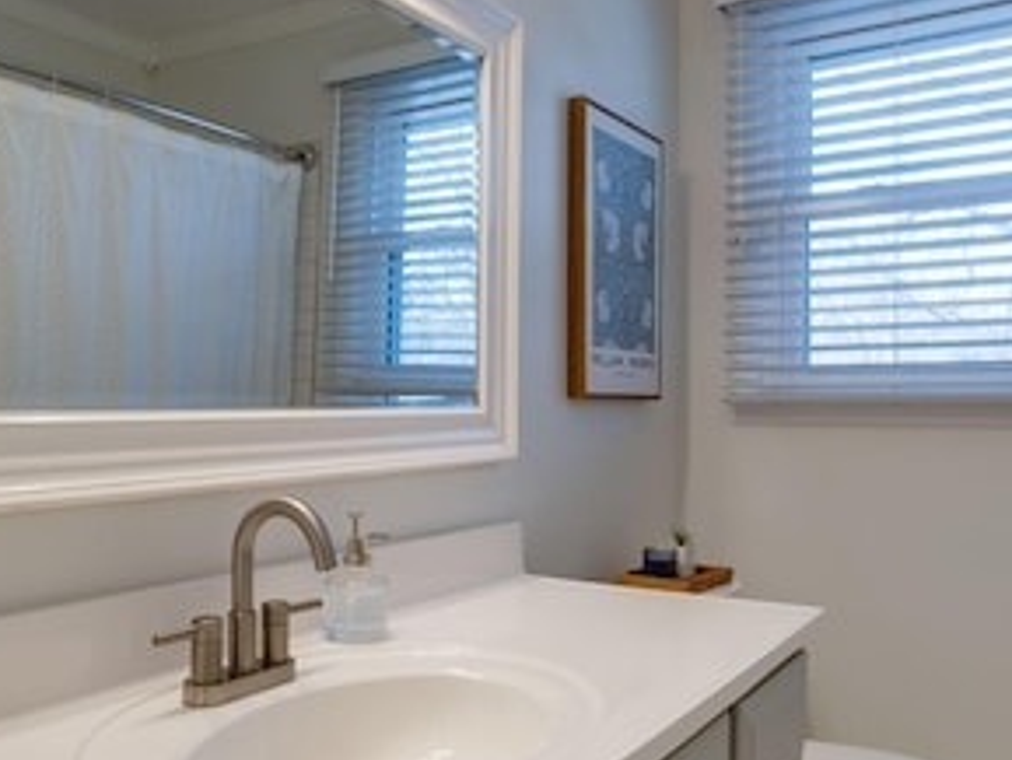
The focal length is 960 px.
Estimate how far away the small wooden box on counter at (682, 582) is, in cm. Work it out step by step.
Endpoints: (613, 582), (734, 573)
Actual size ≈ 23.6 cm
Size in pixels = sqrt((734 - 613)^2 + (582 - 573)^2) = 121 px
Depth = focal length * actual size / size in pixels = 960 * 23.6 / 121 = 187.2 cm
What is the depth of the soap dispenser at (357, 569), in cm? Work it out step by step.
Endpoints: (355, 511), (354, 643)
Actual size ≈ 16.0 cm
Size in pixels = sqrt((355 - 354)^2 + (643 - 511)^2) = 132 px
Depth = focal length * actual size / size in pixels = 960 * 16.0 / 132 = 116.4 cm
